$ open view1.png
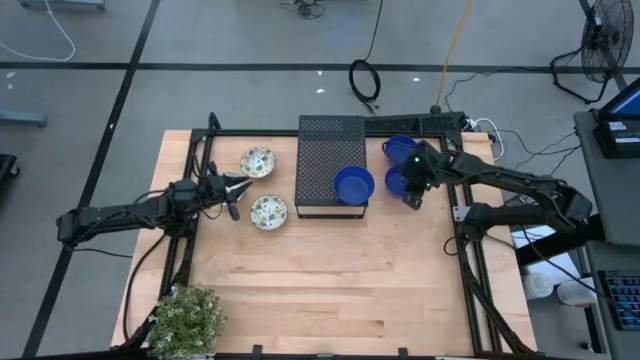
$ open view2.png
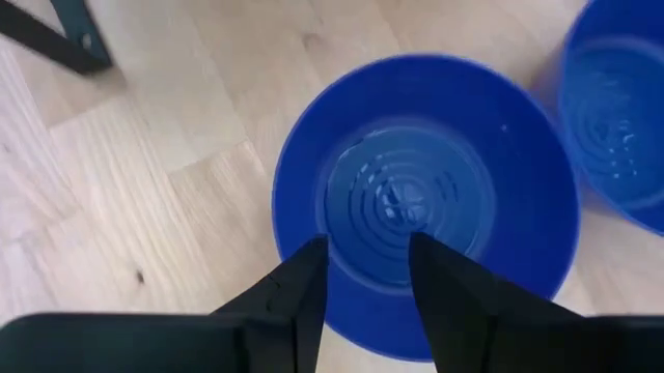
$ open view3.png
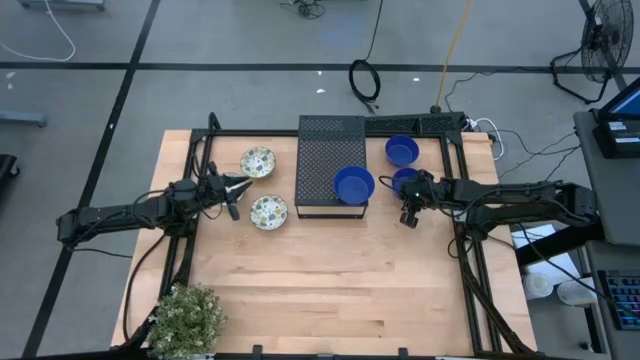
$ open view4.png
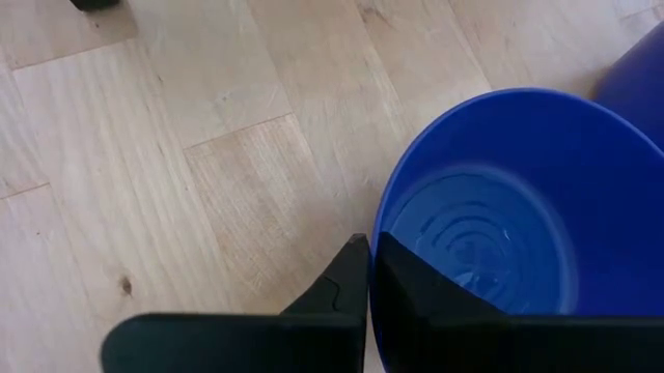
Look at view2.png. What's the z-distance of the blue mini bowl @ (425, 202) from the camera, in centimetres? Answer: Its depth is about 17.5 cm.
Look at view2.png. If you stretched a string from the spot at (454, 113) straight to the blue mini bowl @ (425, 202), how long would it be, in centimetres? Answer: It's about 4.7 cm.
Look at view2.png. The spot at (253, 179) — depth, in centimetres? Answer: About 18.0 cm from the camera.
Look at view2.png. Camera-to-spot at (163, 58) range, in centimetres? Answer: The depth is 18.4 cm.
